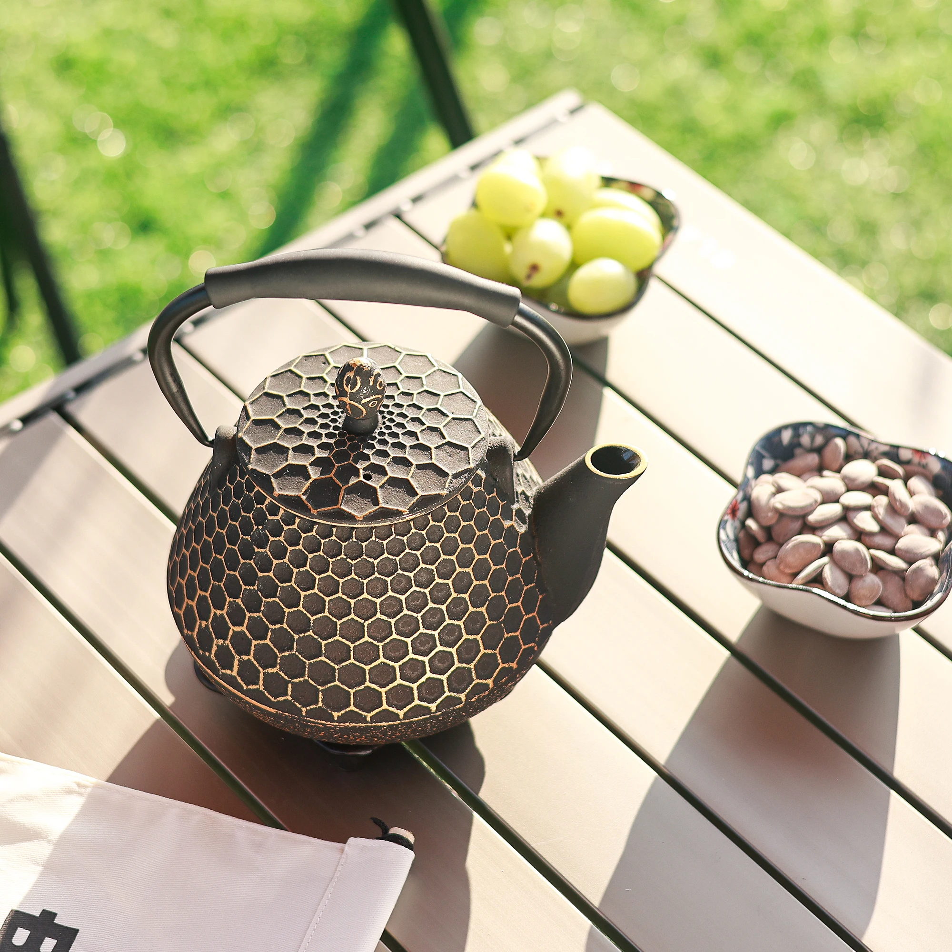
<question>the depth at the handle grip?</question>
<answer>512 millimeters</answer>
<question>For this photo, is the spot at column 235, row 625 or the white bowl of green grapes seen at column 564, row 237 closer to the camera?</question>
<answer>The spot at column 235, row 625</answer>
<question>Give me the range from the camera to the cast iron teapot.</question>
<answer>518 millimeters</answer>
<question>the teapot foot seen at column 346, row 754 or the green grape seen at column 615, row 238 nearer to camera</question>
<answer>The teapot foot</answer>
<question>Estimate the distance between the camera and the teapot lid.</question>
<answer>525 millimeters</answer>
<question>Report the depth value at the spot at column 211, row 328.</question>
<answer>789 millimeters</answer>
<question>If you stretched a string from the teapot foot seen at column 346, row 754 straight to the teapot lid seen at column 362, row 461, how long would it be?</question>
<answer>148 millimeters</answer>
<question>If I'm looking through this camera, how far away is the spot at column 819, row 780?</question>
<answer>629 millimeters</answer>
